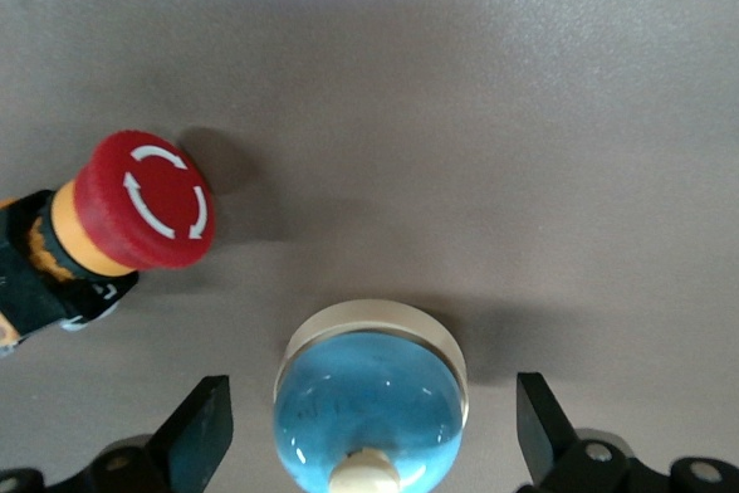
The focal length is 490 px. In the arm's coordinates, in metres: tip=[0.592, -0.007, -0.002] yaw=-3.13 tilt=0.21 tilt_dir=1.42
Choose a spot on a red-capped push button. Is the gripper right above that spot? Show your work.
Red-capped push button: at (143, 203)
Spot straight below the gripper: (373, 382)
Offset right in the image ≈ -0.052 m
Offset up in the image ≈ 0.073 m
Image right, in the arm's axes = (cos(yaw), sin(yaw)) = (cos(-3.13), sin(-3.13)) = (-1.000, -0.012)
Image up, in the arm's axes = (-sin(yaw), cos(yaw)) = (0.012, -1.000)
Move = offset right * image right + offset up * image up = -0.052 * (-1.000, -0.012) + 0.073 * (0.012, -1.000) = (0.053, -0.072) m
Target = tip + move = (0.592, -0.007) + (0.053, -0.072) = (0.645, -0.079) m
Length of the move = sqrt(0.053^2 + (-0.072)^2) = 0.089 m
Lined up (within 0.02 m)? 0.089 >= 0.02, so no
